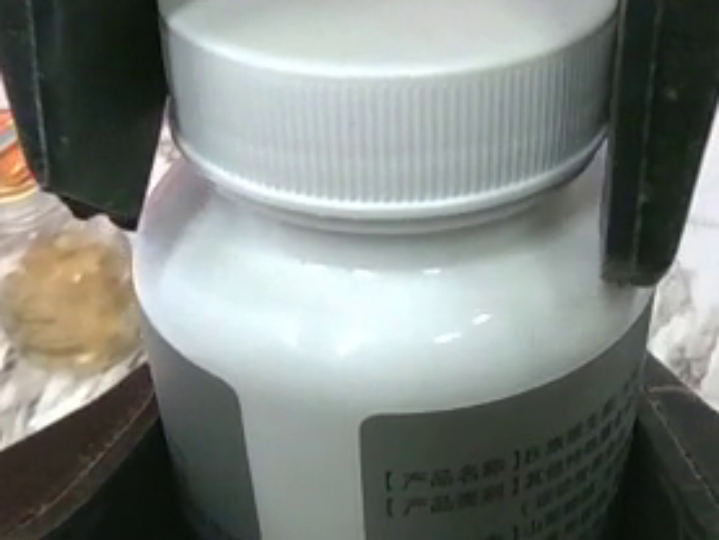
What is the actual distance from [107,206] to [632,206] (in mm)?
43

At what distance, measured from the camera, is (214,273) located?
8.5 cm

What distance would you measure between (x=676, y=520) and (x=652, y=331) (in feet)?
1.018

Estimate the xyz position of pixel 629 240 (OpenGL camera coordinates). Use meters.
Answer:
(0.020, 0.002, -0.075)

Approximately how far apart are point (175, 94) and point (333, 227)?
18mm

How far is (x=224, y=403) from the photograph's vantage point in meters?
0.087

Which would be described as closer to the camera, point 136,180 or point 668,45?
point 668,45

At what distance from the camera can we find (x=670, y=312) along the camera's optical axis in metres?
0.387

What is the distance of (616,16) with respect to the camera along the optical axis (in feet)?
0.256

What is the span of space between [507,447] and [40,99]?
0.149 feet

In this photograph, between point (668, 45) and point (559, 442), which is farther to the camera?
point (559, 442)

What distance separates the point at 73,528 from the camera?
88mm

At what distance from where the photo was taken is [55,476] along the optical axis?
9.4 cm

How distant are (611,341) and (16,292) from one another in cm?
28.5

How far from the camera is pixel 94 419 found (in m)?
0.110

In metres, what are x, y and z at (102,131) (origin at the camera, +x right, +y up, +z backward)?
(-0.020, 0.011, -0.083)

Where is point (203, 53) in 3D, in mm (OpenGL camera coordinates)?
(-11, 16, -75)

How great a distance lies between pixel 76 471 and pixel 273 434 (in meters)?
0.022

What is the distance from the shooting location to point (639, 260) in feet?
0.249

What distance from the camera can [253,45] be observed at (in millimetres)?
73
